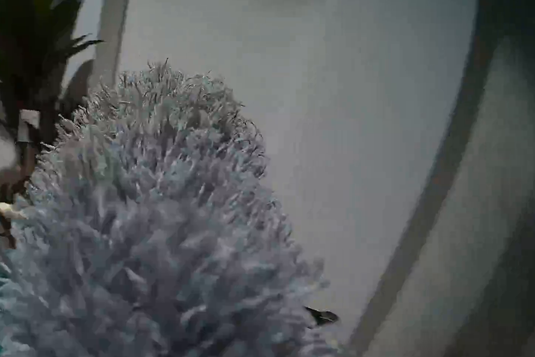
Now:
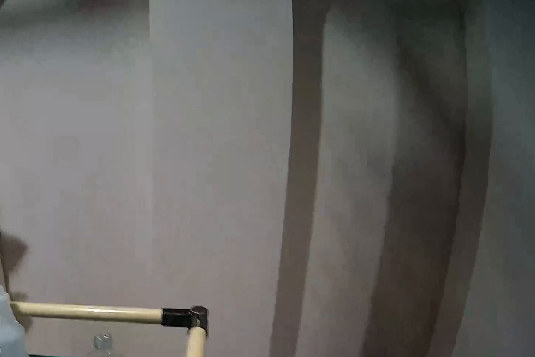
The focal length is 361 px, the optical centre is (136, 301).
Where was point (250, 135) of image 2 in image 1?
[400, 135]
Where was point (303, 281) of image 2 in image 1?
[395, 297]
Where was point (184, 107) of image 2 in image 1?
[341, 83]
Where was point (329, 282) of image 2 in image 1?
[420, 307]
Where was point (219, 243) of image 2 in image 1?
[329, 234]
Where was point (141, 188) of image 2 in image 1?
[264, 152]
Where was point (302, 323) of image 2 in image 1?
[378, 337]
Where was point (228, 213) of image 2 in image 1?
[351, 206]
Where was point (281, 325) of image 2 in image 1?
[357, 333]
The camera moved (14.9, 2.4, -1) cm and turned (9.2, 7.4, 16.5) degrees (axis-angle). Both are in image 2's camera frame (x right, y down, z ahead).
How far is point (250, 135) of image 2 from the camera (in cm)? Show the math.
Same point in image 1: (400, 135)
Lens distortion: too large to triangulate
Estimated depth ≈ 125.0 cm
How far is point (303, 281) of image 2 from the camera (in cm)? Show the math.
Same point in image 1: (395, 297)
Lens distortion: too large to triangulate
Estimated depth ≈ 158.0 cm
